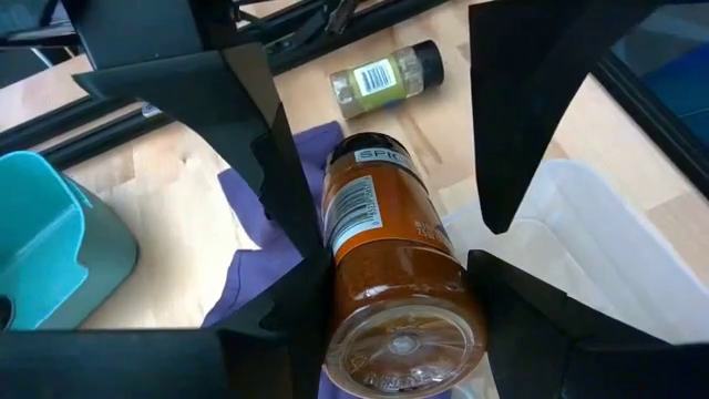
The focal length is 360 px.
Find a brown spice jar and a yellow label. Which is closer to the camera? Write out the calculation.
Brown spice jar: pixel (388, 277), depth ≈ 7.9 cm
Yellow label: pixel (386, 75), depth ≈ 31.8 cm
Comparison: 7.9 < 31.8
Closer to the camera: brown spice jar
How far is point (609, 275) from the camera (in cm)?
26.8
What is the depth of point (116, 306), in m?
0.333
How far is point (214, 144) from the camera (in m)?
0.085
